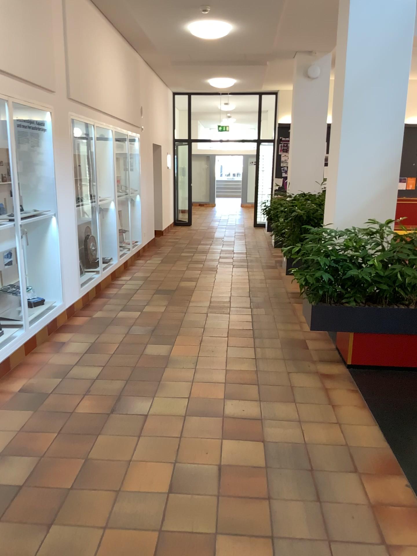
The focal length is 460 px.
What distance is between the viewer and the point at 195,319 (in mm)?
4949

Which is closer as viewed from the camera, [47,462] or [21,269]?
[47,462]

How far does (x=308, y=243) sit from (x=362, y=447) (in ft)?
5.84

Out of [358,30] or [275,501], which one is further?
[358,30]

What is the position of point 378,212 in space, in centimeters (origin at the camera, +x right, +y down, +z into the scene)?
(165, -57, 447)

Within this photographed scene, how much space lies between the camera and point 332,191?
452 centimetres

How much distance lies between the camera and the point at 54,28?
173 inches

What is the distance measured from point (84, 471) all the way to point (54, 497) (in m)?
0.23

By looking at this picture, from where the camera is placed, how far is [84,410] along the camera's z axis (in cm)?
310

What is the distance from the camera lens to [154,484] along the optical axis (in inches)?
94.1

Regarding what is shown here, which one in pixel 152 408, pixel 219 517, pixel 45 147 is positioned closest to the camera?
pixel 219 517

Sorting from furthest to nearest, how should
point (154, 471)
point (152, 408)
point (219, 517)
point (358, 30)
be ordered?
point (358, 30) → point (152, 408) → point (154, 471) → point (219, 517)

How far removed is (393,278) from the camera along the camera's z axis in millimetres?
3672

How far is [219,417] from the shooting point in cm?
304

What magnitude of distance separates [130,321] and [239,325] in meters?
1.15

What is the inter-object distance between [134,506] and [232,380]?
1.47 metres

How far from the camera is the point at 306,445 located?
2736mm

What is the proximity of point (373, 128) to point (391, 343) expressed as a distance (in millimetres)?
2031

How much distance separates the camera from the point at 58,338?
4.36 m

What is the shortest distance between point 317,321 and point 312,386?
0.56m

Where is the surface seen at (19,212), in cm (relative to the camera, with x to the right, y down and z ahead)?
(-158, -50, 387)

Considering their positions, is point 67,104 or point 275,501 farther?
point 67,104

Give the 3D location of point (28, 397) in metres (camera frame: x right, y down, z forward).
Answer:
(-1.27, 0.89, 3.26)
